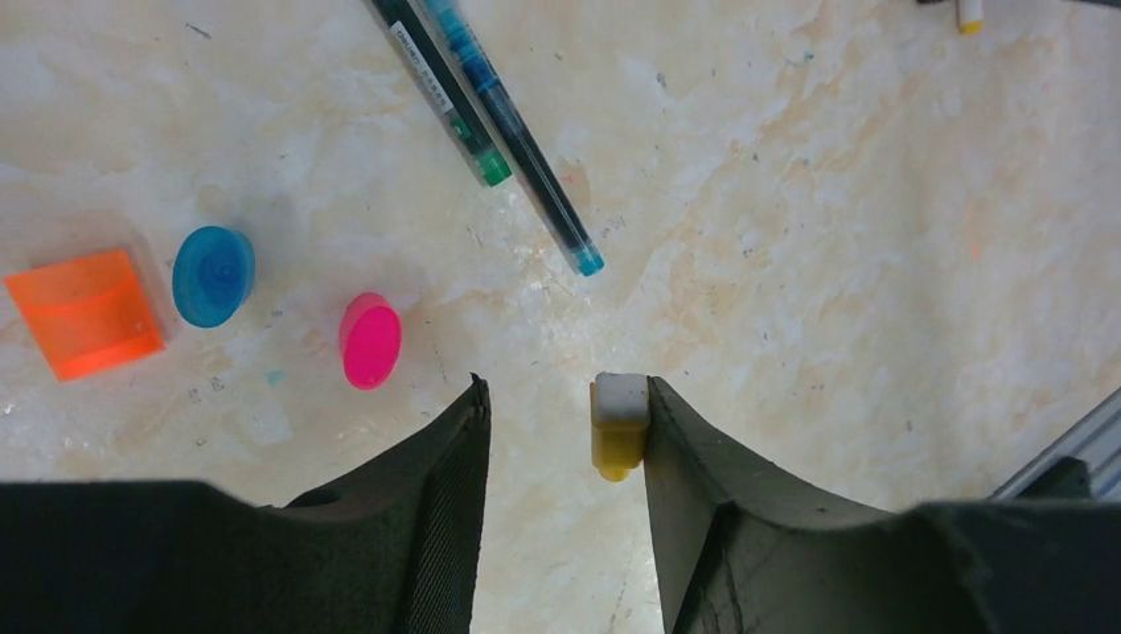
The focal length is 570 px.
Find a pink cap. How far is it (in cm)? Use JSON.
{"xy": [372, 322], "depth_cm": 16.6}
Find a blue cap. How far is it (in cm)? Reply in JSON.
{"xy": [212, 276], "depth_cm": 15.1}
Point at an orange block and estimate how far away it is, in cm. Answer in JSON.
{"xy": [83, 307], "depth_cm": 15.1}
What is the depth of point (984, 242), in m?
0.322
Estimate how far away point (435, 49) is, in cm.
18.5
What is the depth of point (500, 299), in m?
0.212
